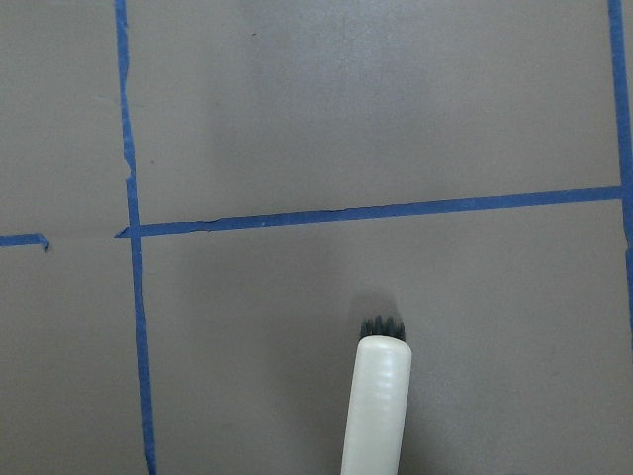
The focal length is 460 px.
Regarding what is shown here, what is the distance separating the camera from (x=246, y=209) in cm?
38.6

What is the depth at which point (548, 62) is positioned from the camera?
360 millimetres

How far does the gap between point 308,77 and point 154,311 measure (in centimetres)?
23.8

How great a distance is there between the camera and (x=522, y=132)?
362mm

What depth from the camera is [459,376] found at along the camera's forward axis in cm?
37.0

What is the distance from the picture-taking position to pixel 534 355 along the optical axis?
1.194ft

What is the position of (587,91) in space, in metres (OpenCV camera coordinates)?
(0.211, -0.113, 0.357)

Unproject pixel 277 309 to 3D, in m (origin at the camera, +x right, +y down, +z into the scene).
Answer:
(-0.034, 0.062, 0.384)

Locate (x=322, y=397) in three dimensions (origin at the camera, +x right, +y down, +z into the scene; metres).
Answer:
(0.004, 0.134, 0.381)

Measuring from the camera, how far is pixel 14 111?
0.406 metres

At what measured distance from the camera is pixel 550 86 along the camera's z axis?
0.360m

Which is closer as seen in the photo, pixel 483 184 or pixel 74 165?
pixel 483 184

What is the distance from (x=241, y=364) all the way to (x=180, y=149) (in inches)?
7.49

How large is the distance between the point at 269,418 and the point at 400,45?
327mm

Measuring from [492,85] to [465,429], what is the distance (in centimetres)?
27.8

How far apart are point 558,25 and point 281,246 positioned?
0.282m

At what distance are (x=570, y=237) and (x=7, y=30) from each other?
51.3 cm

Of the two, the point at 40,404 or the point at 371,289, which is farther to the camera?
the point at 40,404

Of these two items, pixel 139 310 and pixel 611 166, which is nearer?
pixel 611 166

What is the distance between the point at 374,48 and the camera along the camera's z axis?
37.4 cm

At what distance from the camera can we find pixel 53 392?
1.329 feet
